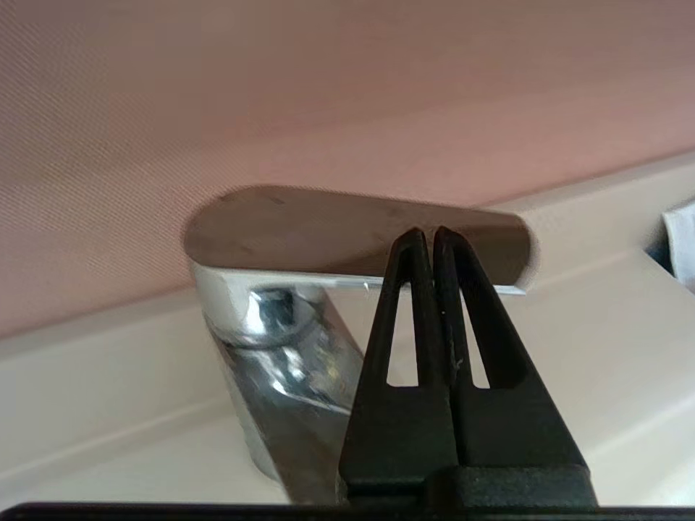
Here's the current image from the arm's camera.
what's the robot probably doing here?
operating a faucet
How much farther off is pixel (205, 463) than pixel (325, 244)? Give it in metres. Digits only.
0.124
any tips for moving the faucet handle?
Push it gently near the free end so it pivots without the fingers slipping on the smooth metal.
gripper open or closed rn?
closed, or very nearly
